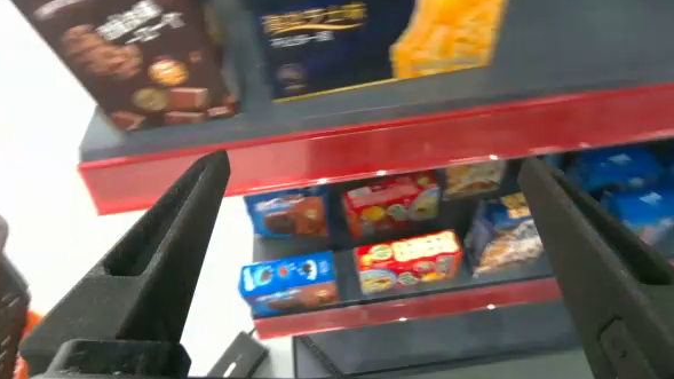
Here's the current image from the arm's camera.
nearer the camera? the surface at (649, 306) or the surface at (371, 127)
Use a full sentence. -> The nearer to the camera, of the surface at (649, 306) and the surface at (371, 127), is the surface at (649, 306).
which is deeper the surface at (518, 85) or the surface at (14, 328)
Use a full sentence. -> Of the surface at (518, 85) and the surface at (14, 328), the camera is farther from the surface at (14, 328).
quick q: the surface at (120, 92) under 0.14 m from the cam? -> no
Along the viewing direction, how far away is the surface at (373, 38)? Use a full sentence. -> The distance between the lens and the surface at (373, 38) is 0.23 m.
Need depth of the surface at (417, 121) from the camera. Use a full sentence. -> From the viewpoint of this photo, the surface at (417, 121) is 0.24 m away.
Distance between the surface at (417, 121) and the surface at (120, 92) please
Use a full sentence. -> Going straight from the surface at (417, 121) to the surface at (120, 92) covers 0.18 m.
